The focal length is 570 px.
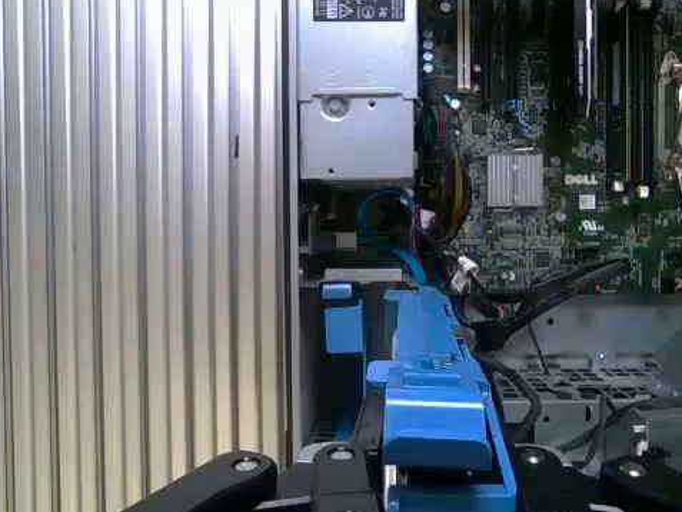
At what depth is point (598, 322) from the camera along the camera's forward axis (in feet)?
1.498

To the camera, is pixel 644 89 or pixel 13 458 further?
pixel 13 458

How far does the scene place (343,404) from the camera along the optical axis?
420 mm

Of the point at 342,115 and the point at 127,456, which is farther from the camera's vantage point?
the point at 127,456

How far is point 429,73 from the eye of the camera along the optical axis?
437mm

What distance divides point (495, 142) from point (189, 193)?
0.256m

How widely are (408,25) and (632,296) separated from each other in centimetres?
30.1

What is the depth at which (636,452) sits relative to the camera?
31.2 centimetres

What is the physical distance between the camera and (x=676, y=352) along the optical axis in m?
0.383

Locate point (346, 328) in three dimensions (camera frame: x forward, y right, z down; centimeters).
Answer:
(32.2, 0.4, 4.1)

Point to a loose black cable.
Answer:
[555, 285]

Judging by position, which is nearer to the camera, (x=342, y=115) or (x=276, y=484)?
(x=276, y=484)

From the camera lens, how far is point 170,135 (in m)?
0.481

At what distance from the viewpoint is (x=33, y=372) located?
0.499 m

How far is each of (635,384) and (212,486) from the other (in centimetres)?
39.0

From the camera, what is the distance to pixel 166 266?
48.7 centimetres

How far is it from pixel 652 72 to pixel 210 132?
1.180 ft

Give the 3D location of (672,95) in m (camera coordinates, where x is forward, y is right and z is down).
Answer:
(0.426, 0.263, -0.128)
